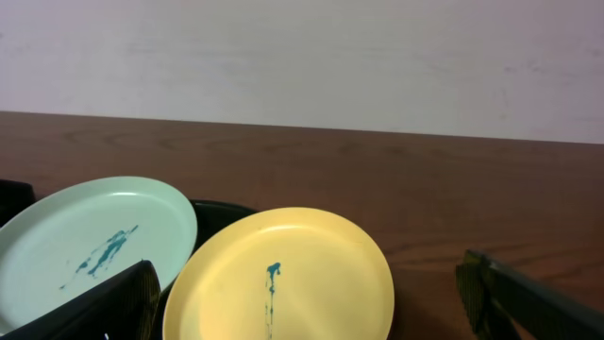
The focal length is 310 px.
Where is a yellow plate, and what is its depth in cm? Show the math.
Location: (286, 279)
Edge pixels: (180, 273), (390, 273)
Size in pixels = 390 − 180 = 210 px
Actual size ≈ 17.6 cm
Distance from the camera = focal length × actual size / size in pixels = 310 × 17.6 / 210 = 26.0 cm
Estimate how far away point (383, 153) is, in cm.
51.5
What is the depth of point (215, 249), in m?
0.290
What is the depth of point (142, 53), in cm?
57.9
